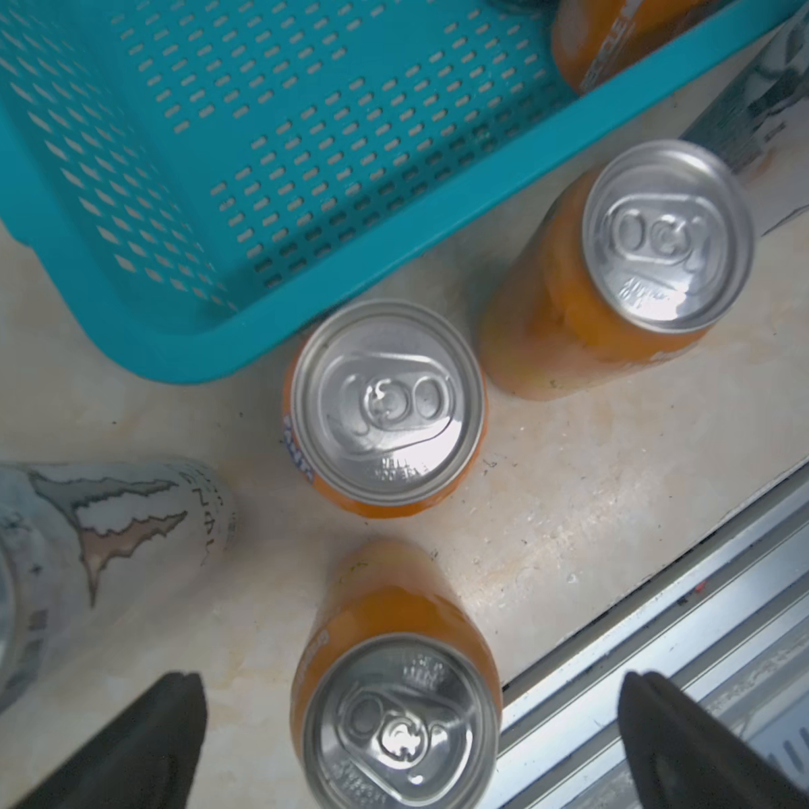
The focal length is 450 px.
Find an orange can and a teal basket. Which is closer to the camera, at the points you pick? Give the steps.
Orange can: pixel (632, 267), depth ≈ 13.0 cm
Teal basket: pixel (223, 156), depth ≈ 23.4 cm
Compare the depths: 13.0 < 23.4
Answer: orange can
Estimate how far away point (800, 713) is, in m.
0.243
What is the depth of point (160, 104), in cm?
23.2
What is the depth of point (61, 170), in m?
0.141
